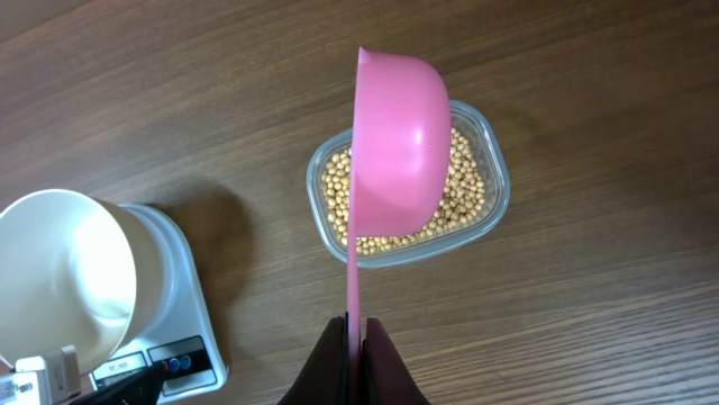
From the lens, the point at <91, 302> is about 0.38 meters away.
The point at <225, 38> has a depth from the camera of 0.42 meters.
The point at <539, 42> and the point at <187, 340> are 0.47 meters apart.
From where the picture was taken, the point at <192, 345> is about 0.38 meters away.
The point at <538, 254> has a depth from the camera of 0.35 meters.
